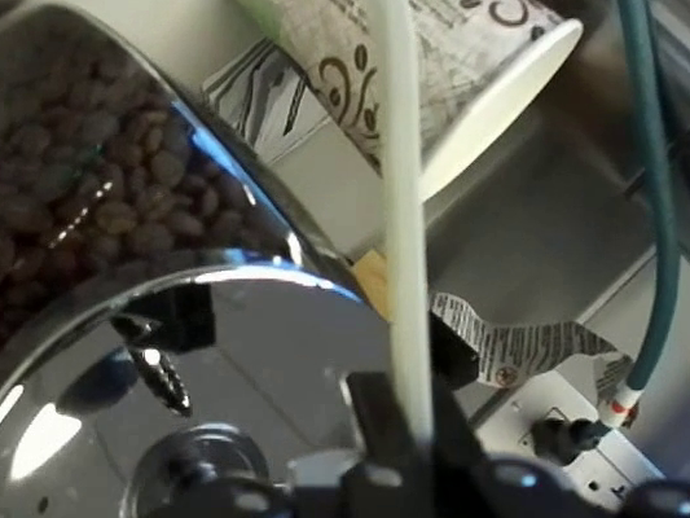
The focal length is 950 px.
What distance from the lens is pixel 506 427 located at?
0.558 meters

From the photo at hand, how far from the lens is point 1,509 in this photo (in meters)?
0.197

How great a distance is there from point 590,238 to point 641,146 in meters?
0.200

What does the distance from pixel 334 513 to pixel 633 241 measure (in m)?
0.482

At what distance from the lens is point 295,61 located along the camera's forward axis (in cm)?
35.9

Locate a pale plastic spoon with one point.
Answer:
(403,150)

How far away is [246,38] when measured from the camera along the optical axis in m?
0.432

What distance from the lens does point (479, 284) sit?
570mm

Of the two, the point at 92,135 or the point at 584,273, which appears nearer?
the point at 92,135

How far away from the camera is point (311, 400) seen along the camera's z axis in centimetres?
23.4

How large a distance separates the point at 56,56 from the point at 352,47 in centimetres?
12.6

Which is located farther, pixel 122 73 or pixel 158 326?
pixel 122 73

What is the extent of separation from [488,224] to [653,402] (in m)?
0.141

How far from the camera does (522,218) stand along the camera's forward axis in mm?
581

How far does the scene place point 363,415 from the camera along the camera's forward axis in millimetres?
150

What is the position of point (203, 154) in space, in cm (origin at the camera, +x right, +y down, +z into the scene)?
(-3.5, -2.6, 23.3)

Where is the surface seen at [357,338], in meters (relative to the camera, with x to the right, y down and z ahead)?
(0.003, 0.019, 0.229)

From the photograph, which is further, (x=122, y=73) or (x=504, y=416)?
(x=504, y=416)
